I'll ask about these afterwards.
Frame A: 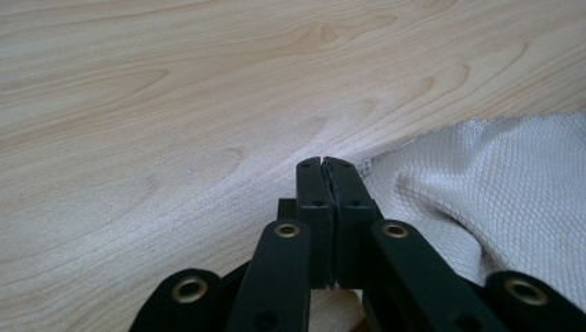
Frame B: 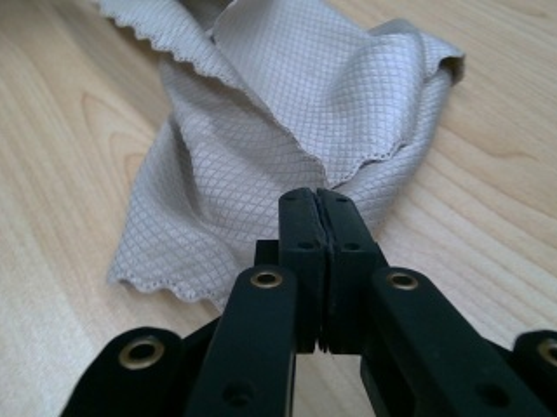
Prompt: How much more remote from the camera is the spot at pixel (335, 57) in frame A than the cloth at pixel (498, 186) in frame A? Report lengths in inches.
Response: Approx. 1.1 in

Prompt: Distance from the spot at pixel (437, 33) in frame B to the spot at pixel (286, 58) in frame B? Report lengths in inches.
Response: Approx. 3.5 in

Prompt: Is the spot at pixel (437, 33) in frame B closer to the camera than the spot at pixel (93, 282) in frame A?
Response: No

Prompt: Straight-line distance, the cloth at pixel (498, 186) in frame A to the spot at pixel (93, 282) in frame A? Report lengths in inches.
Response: Approx. 7.9 in

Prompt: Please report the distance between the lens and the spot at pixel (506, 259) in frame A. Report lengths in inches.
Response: Approx. 5.3 in

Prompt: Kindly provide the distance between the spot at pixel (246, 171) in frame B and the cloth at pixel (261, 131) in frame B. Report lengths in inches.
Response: Approx. 0.8 in

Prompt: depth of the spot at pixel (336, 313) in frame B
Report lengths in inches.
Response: Approx. 2.9 in

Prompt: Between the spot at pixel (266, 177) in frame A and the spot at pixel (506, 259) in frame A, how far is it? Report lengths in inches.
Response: Approx. 4.6 in

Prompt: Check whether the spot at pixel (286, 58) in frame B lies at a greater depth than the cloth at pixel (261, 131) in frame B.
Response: Yes

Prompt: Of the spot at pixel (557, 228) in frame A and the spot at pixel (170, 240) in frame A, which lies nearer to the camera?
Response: The spot at pixel (170, 240) in frame A

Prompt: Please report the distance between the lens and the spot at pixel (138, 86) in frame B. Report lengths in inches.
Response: Approx. 7.1 in

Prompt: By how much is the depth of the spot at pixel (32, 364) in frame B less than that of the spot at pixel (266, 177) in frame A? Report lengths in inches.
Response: 1.2 in

